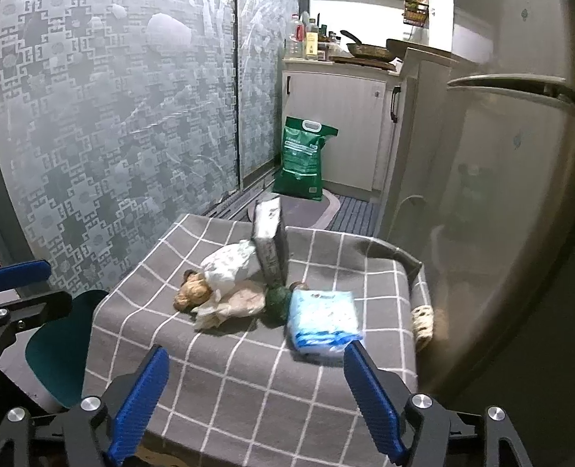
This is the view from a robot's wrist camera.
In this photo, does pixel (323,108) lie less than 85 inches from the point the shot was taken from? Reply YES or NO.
YES
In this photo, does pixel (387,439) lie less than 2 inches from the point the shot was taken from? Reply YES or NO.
NO
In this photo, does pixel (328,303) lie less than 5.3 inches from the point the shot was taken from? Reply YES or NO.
NO
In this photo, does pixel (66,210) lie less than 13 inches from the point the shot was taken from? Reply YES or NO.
NO
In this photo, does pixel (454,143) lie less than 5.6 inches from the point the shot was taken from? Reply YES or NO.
NO
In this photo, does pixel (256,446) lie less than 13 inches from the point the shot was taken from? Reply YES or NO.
YES
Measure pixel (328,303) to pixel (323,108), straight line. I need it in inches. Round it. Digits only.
53
